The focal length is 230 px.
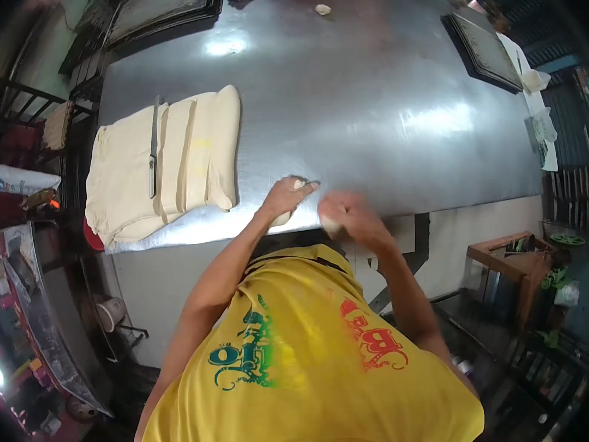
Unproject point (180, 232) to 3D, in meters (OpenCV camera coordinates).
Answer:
(-0.314, 0.031, 0.568)

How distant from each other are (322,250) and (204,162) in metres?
0.38

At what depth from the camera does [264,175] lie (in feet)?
1.89

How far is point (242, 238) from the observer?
42.7cm

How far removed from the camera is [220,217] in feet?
1.88

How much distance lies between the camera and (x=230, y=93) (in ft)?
1.69

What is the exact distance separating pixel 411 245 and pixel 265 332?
156.4cm

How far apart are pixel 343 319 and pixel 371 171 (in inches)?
18.07

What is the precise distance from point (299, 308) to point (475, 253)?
179.0 centimetres

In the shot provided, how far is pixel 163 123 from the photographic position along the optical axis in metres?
0.50

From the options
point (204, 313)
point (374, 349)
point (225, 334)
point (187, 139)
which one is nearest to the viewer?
point (374, 349)

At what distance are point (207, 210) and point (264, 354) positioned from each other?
44.8 cm

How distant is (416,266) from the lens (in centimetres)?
150.7

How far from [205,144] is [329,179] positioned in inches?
13.38

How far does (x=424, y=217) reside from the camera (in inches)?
58.64

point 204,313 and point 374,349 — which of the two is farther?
point 204,313

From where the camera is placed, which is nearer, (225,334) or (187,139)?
(225,334)

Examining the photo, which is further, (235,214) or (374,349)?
(235,214)

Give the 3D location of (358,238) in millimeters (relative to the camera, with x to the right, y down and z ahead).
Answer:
(98, 26, 336)

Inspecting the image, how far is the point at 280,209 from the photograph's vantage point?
0.46 meters

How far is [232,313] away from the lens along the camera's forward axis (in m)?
0.29

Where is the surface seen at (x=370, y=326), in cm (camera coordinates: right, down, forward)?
(8.9, 12.1, 22.9)

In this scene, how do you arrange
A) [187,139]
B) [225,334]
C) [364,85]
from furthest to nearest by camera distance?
[364,85], [187,139], [225,334]
